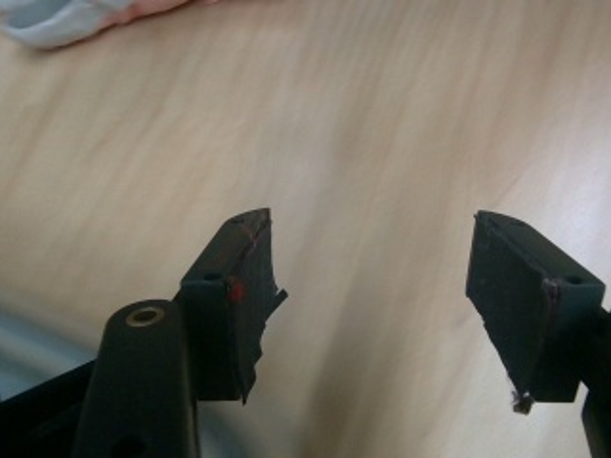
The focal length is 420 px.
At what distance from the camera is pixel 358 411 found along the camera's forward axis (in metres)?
0.185

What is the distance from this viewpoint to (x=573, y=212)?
18.5 cm

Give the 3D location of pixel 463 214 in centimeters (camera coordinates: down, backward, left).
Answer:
(-0.7, -19.7, -7.7)

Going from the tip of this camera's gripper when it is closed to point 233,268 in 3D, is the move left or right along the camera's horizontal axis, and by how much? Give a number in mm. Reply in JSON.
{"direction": "left", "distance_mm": 31}

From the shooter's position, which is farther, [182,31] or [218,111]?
[182,31]

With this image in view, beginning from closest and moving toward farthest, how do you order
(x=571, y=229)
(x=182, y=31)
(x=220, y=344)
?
(x=220, y=344)
(x=571, y=229)
(x=182, y=31)

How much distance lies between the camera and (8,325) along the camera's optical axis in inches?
9.22

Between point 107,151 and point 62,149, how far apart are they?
0.032 meters

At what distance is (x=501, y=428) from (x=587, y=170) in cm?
12.6

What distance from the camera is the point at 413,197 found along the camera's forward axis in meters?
0.204

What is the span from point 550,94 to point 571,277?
0.172 meters

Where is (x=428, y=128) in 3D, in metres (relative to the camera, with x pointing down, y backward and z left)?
(-0.052, -0.212, -0.064)

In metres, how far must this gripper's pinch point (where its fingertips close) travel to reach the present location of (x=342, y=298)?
0.090

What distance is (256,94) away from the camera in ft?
0.788

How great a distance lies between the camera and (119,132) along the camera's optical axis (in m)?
0.254

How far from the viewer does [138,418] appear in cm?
5.2

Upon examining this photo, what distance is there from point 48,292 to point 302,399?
5.99 inches

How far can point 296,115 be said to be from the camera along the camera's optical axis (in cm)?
23.1

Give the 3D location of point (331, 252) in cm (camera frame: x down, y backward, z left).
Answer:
(1.2, -20.6, -1.3)

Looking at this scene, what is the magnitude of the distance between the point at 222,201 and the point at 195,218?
0.056 feet

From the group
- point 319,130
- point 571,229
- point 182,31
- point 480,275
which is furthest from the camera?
point 182,31

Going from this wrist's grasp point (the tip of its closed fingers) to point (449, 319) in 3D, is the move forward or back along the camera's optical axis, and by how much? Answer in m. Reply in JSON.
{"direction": "forward", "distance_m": 0.073}

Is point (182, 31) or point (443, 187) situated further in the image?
point (182, 31)

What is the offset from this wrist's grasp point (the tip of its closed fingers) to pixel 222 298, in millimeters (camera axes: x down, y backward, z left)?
(5, 39, 32)

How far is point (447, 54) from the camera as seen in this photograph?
22.0 centimetres

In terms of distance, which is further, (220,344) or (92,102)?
(92,102)

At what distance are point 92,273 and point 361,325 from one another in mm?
149
